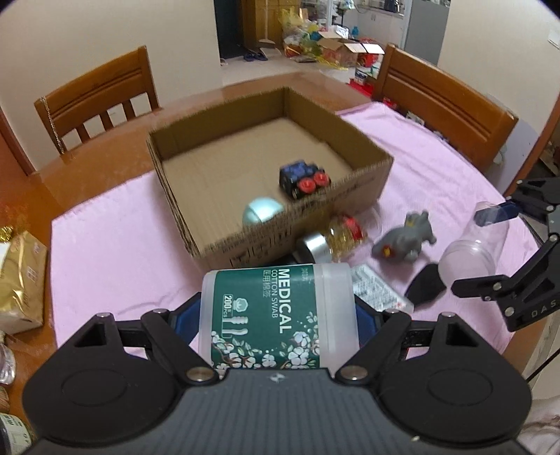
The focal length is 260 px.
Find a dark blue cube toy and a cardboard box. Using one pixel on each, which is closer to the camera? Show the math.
Dark blue cube toy: pixel (302, 179), depth ≈ 30.3 cm
Cardboard box: pixel (220, 157), depth ≈ 37.5 cm
Compare the depths: 30.3 < 37.5
Closer to the camera: dark blue cube toy
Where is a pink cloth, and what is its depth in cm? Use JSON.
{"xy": [119, 258], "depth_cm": 28.9}
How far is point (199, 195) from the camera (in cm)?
32.8
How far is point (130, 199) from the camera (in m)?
0.345
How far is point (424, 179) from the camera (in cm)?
36.9
